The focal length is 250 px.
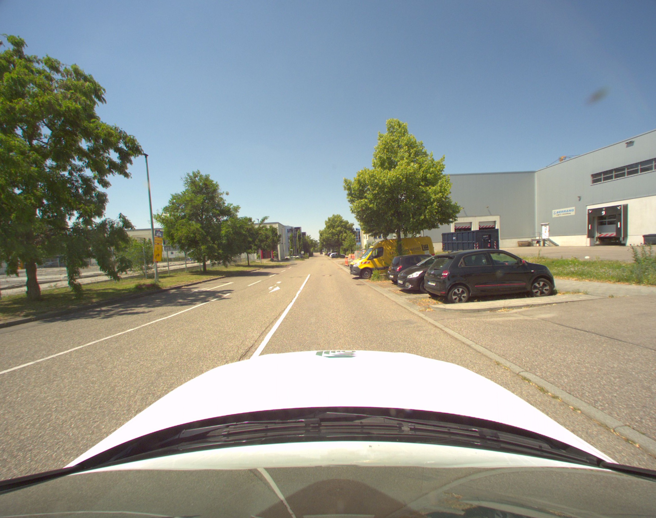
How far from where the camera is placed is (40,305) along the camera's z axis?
8741 millimetres

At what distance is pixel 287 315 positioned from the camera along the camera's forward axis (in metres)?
6.89

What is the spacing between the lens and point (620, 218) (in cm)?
2665

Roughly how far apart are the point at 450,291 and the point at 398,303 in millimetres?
1638

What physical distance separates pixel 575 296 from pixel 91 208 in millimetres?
15758

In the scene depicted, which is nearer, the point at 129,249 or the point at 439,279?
the point at 439,279

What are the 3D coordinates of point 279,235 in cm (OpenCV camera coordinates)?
(-1366, -557, 6303)

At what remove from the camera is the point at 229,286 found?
1505cm

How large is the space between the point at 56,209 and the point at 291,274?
1706cm

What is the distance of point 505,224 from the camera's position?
37043mm

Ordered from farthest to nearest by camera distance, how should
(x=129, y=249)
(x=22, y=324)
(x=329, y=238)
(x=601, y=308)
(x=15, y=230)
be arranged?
1. (x=329, y=238)
2. (x=129, y=249)
3. (x=15, y=230)
4. (x=22, y=324)
5. (x=601, y=308)

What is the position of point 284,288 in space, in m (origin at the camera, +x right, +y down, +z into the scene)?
(-2.65, 1.67, 13.39)

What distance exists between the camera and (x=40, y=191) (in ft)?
25.1

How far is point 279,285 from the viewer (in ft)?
48.0

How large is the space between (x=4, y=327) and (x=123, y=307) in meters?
2.96

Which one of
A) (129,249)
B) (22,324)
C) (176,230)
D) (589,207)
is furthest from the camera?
(589,207)

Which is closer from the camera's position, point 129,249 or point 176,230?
point 129,249

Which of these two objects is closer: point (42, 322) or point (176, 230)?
point (42, 322)

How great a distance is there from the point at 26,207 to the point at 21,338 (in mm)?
3927

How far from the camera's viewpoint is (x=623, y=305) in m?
5.36

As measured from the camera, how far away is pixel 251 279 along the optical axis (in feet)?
64.6

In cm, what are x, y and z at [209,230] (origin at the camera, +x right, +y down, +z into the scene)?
(-1044, -224, 2084)

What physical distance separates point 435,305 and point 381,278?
813 centimetres
